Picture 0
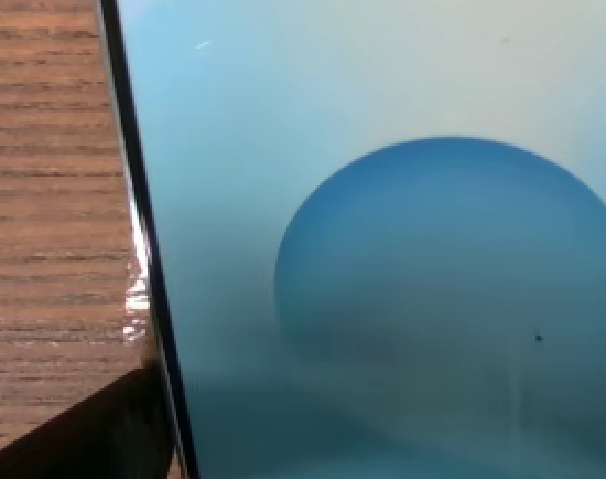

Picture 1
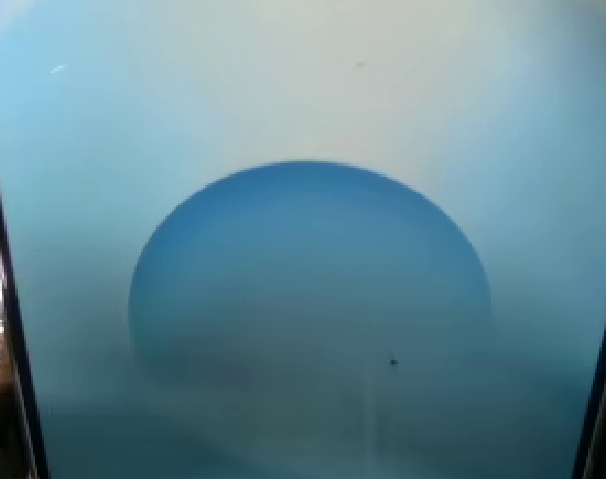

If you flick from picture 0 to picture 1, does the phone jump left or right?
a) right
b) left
b

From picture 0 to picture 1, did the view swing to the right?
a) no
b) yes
b

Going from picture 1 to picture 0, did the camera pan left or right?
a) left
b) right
a

